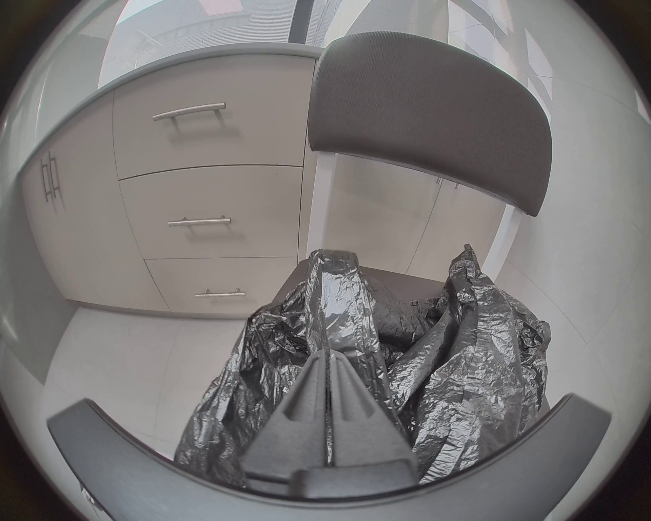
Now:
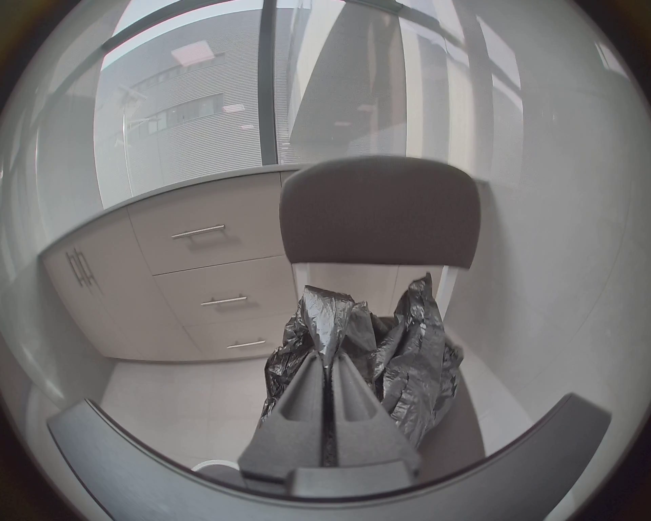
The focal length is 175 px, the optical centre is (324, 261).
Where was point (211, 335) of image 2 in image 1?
[176, 276]
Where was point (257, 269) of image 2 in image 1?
[253, 180]
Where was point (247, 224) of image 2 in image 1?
[255, 112]
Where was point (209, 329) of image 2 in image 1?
[175, 267]
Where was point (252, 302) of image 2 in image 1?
[236, 231]
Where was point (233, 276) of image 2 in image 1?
[218, 187]
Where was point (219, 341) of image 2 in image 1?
[187, 286]
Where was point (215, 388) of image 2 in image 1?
[176, 348]
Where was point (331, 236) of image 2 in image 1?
[387, 111]
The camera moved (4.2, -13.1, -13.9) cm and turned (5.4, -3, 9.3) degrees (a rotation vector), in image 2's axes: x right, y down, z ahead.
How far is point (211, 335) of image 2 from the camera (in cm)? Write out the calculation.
Same point in image 1: (176, 276)
Lens distortion: too large to triangulate
Estimated depth: about 56.2 cm
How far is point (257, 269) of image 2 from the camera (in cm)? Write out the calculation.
Same point in image 1: (253, 180)
Lens distortion: too large to triangulate
Estimated depth: about 48.4 cm
